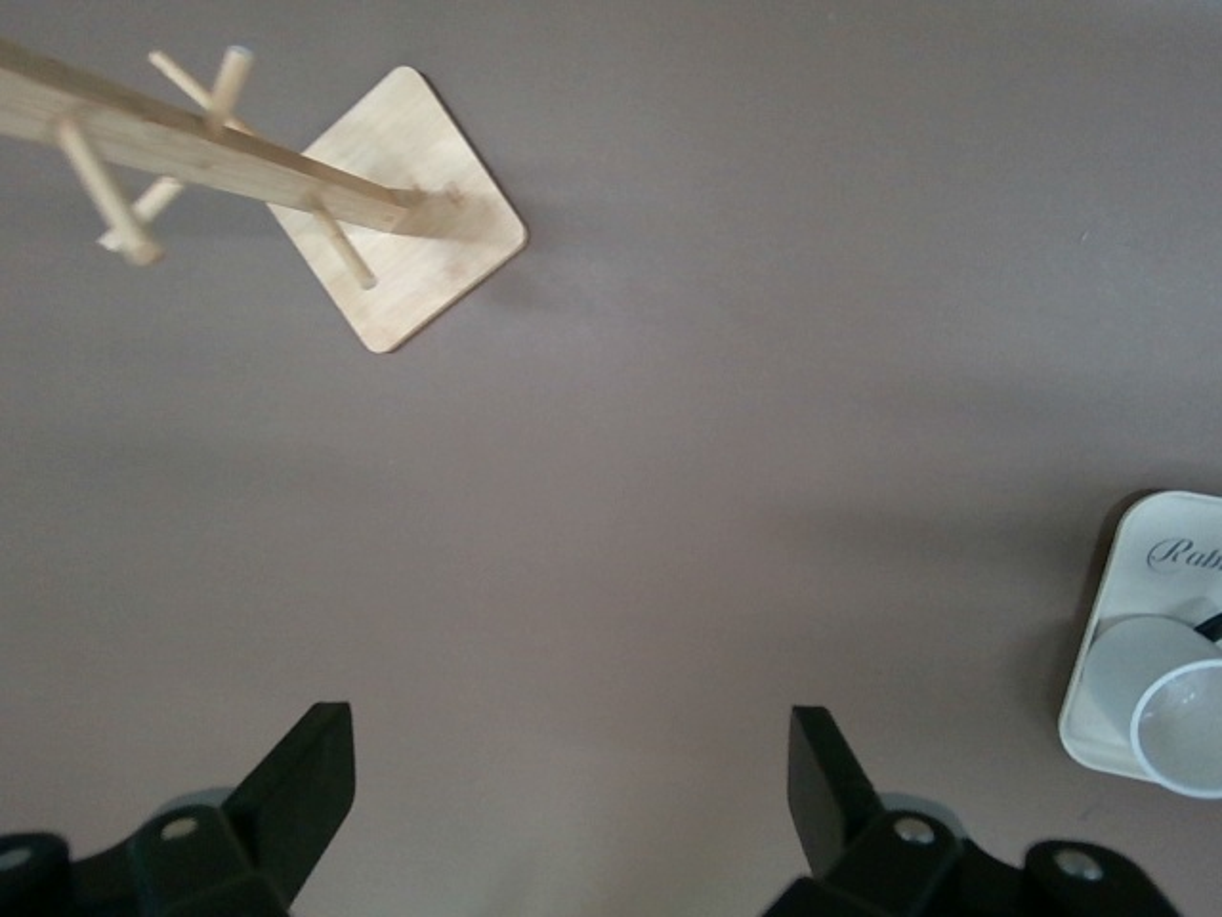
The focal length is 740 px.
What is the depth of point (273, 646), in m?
0.678
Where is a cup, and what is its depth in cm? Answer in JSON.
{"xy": [1152, 677], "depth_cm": 47.7}
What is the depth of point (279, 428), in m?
0.638
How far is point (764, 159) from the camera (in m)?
0.535
